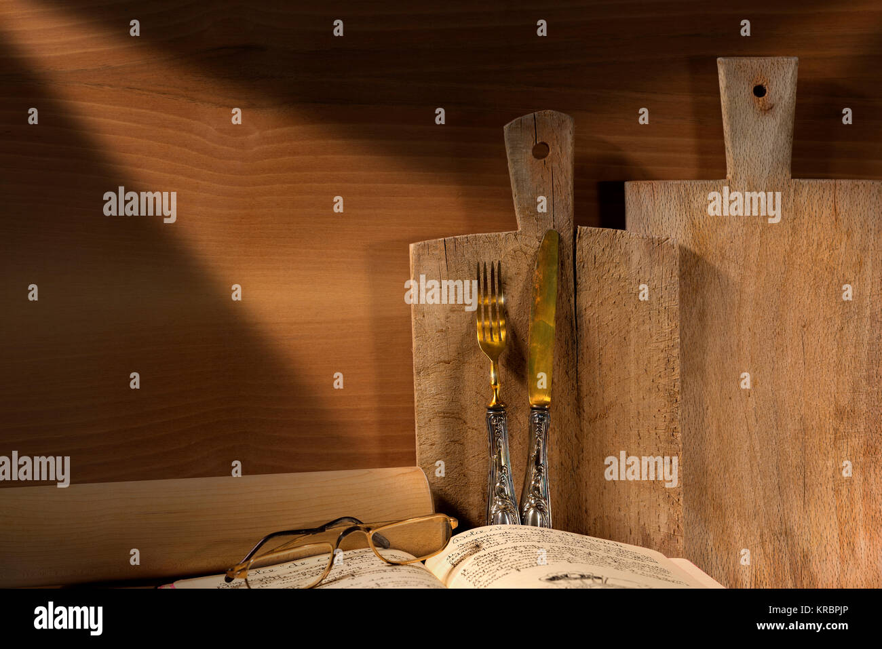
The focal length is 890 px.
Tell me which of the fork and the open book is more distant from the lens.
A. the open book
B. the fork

B. the fork

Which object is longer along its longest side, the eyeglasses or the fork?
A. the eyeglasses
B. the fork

B. the fork

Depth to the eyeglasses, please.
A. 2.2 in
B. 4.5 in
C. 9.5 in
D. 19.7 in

D. 19.7 in

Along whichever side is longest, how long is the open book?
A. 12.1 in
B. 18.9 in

A. 12.1 in

